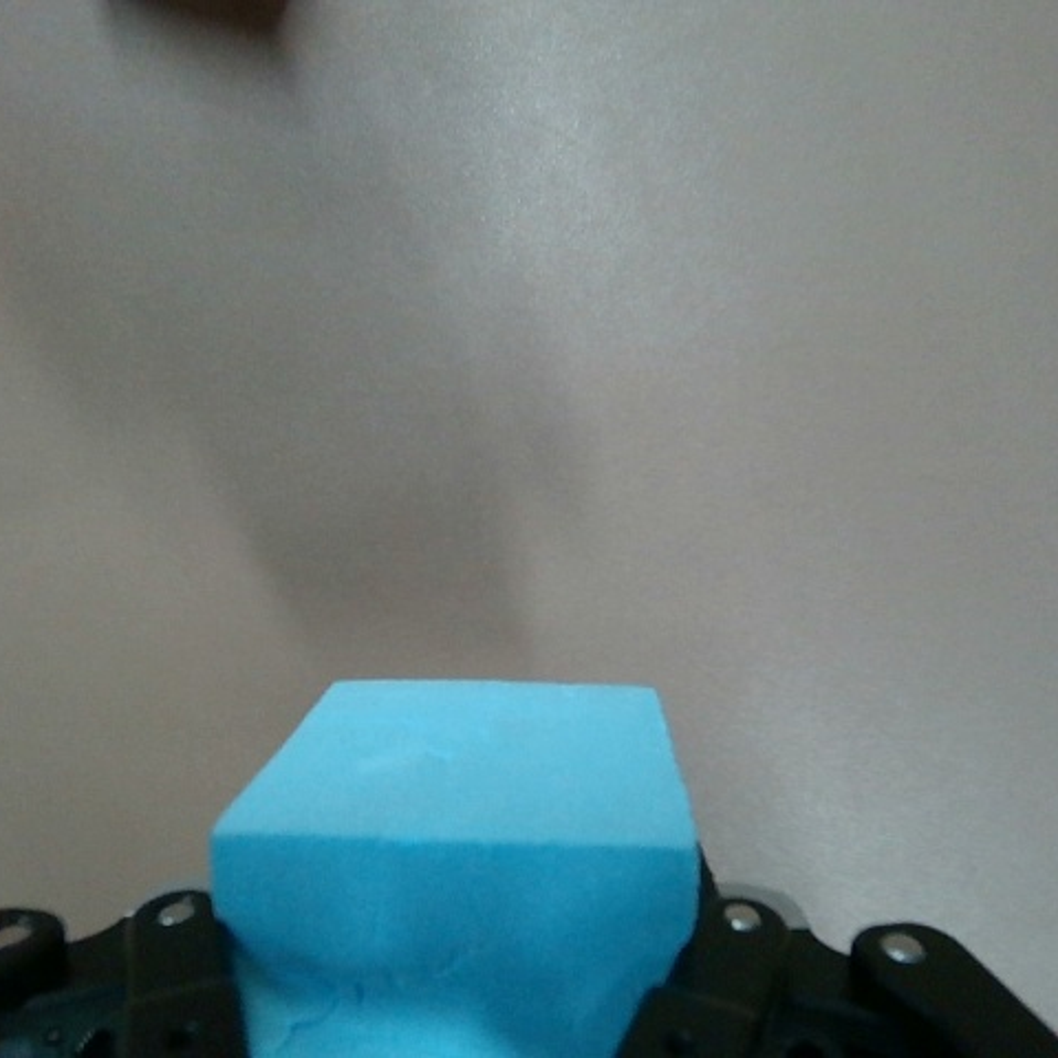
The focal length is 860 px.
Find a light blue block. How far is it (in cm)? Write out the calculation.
Location: (457, 869)
Edge pixels: (214, 869), (697, 869)
Apparent size = 697 − 214 = 483 px
Physical size ≈ 6.1 cm
Distance = focal length × physical size / apparent size = 860 × 6.1 / 483 = 10.9 cm
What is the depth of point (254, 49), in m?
0.25
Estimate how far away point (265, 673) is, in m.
0.26
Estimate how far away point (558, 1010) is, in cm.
10.6
